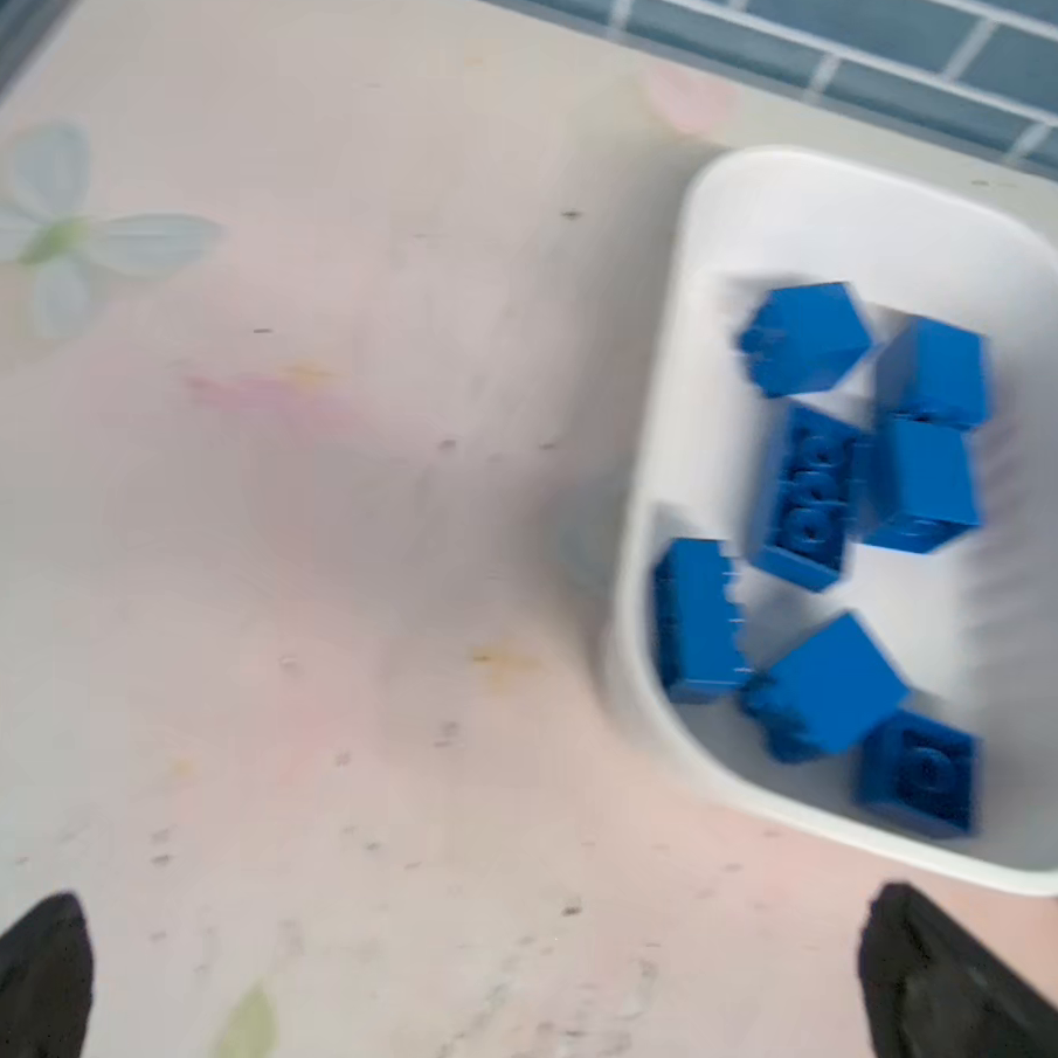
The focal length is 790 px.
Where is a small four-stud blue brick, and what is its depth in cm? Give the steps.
Location: (801, 341)
Edge pixels: (785, 287), (822, 390)
Span in pixels = sqrt((822 - 785)**2 + (390 - 287)**2) = 109 px
True span ~ 4.3 cm
Distance from the camera = focal length * true span / span in pixels = 790 * 4.3 / 109 = 31.2 cm
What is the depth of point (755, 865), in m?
0.265
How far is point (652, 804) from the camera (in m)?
0.269
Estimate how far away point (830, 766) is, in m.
0.279
